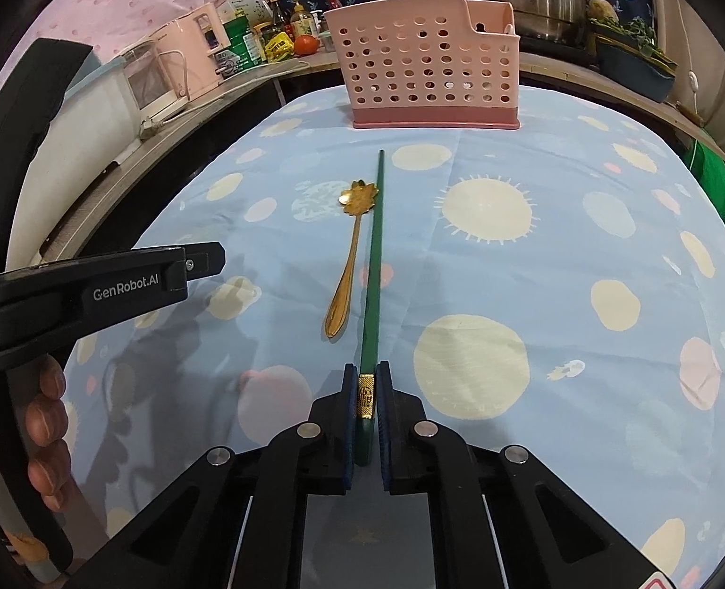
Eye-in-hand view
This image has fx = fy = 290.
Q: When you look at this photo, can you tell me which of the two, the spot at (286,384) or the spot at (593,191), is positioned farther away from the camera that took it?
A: spot at (593,191)
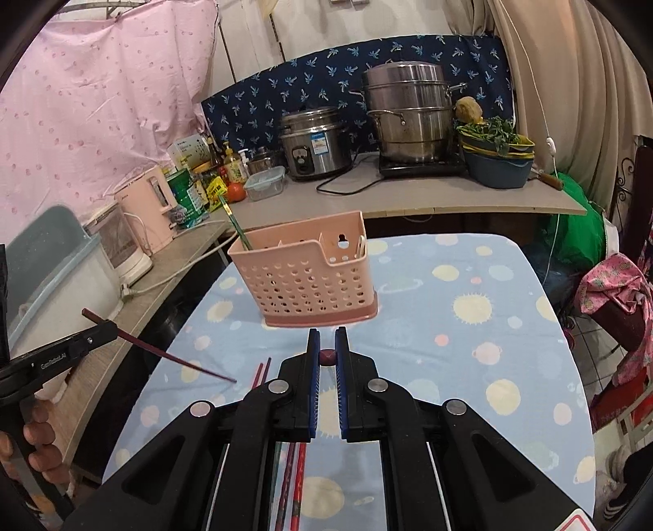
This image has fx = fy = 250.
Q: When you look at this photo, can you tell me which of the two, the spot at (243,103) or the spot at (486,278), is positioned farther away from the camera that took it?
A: spot at (243,103)
